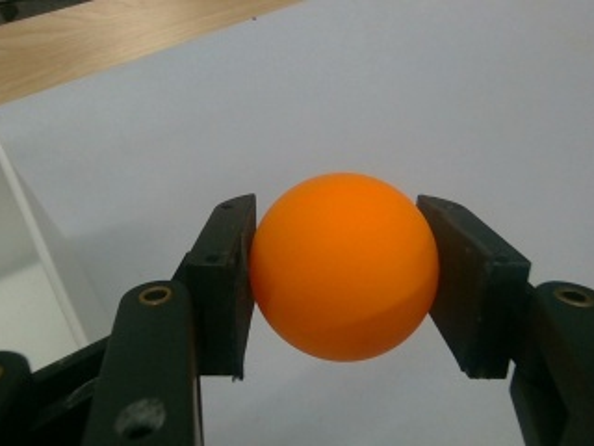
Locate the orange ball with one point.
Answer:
(346,266)

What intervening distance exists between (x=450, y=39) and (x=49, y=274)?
0.357 m

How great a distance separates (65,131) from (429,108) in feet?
0.860

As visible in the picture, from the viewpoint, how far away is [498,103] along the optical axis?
1.059 ft

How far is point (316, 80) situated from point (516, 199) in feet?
0.557

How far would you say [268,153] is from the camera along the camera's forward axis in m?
0.274

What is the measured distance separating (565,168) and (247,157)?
0.236 metres

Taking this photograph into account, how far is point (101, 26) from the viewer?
0.336 meters

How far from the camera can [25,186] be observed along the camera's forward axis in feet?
0.482

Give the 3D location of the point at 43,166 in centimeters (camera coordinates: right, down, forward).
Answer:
(-16.0, -3.6, 25.1)

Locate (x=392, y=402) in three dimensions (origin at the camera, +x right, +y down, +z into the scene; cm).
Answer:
(5.1, 9.5, 21.3)

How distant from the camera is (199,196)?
0.832ft

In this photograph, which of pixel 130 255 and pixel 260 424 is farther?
pixel 130 255

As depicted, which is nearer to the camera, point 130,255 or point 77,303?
point 77,303

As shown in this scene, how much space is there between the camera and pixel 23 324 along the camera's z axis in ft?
0.669

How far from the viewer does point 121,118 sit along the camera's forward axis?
273 millimetres

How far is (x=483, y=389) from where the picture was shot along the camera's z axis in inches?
8.70

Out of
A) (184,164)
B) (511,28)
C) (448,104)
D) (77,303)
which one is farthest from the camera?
(511,28)
